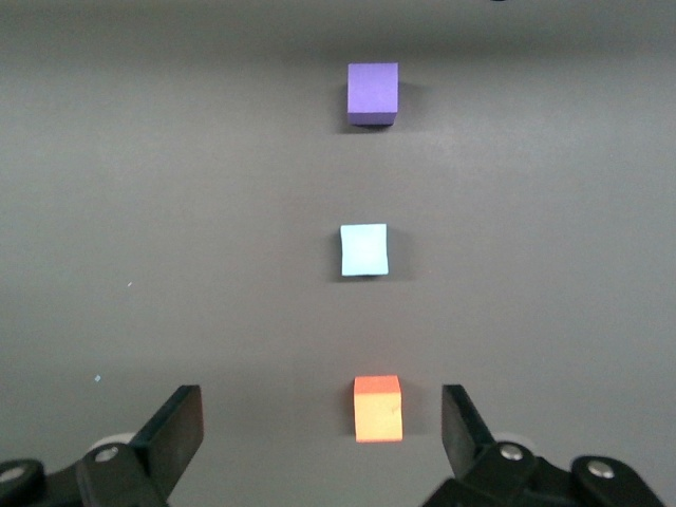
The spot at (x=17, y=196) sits 23.2 inches from the camera.
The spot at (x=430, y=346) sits 22.7 inches from the camera.
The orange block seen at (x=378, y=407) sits 21.0 inches from the camera.
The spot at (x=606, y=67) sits 21.3 inches from the camera.
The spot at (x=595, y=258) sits 21.9 inches from the camera.
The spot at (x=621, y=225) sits 21.7 inches from the camera.
